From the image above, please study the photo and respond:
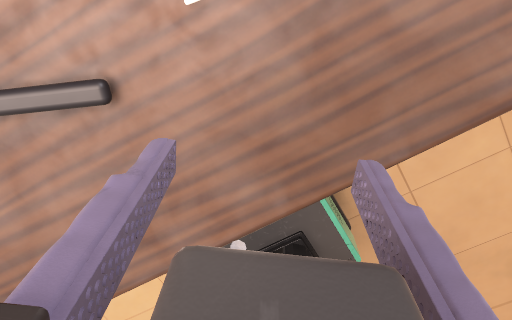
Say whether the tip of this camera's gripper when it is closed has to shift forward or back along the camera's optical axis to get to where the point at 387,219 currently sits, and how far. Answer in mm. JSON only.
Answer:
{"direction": "back", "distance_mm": 45}

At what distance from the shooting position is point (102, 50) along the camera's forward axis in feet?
0.799

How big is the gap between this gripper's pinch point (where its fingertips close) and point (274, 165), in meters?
0.107

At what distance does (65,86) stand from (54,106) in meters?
0.017

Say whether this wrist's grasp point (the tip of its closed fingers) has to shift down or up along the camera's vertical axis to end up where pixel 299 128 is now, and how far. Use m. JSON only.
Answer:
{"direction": "up", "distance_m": 0.025}

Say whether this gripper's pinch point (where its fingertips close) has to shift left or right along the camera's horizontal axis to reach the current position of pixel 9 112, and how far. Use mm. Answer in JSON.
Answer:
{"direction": "left", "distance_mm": 172}

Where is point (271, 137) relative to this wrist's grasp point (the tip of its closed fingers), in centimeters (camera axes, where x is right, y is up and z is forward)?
(0.7, 1.9, 9.7)

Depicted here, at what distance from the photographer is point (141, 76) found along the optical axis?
25.0 centimetres

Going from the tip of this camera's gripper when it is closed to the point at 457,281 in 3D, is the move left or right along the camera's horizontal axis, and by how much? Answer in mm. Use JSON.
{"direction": "right", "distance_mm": 48}

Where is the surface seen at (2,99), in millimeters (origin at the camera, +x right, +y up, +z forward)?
(-169, 40, 248)

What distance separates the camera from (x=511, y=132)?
1053mm

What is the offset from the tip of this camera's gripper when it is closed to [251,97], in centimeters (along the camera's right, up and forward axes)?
(-0.7, 4.5, 8.5)

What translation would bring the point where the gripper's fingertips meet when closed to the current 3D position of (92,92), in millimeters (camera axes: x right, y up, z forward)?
(-111, 47, 75)

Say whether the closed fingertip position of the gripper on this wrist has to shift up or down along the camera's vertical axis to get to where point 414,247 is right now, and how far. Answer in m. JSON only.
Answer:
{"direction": "down", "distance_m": 0.023}

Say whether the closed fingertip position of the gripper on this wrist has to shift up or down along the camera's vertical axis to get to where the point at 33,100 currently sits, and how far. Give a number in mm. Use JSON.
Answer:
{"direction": "up", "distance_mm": 42}

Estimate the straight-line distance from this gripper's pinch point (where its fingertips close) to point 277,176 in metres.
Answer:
0.112

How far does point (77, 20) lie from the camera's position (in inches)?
9.29

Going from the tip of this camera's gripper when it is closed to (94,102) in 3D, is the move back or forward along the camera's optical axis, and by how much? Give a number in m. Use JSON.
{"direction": "forward", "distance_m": 0.078}

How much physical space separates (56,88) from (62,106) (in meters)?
0.012

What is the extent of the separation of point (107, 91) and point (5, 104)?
0.070 metres
